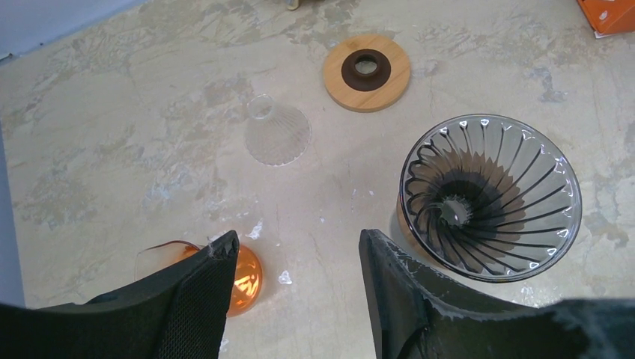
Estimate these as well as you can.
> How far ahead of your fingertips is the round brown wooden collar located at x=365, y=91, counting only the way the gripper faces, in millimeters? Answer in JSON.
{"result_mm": 306}
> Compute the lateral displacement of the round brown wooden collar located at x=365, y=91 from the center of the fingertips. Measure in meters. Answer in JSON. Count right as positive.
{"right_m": 0.066}
